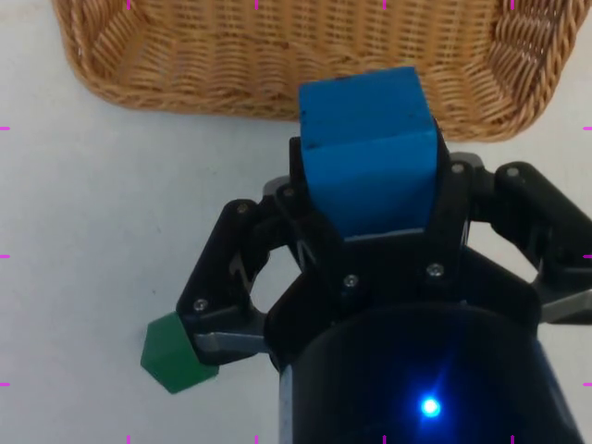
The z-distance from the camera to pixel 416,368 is 10.8 cm.
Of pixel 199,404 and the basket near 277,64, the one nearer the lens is the basket near 277,64.
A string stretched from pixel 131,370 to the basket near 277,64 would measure 35.3 cm.
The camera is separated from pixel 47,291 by 49.8 cm.
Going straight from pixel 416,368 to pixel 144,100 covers 27.9 cm.
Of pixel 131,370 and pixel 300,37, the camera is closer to pixel 300,37.
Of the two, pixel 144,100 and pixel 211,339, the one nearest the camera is pixel 211,339.
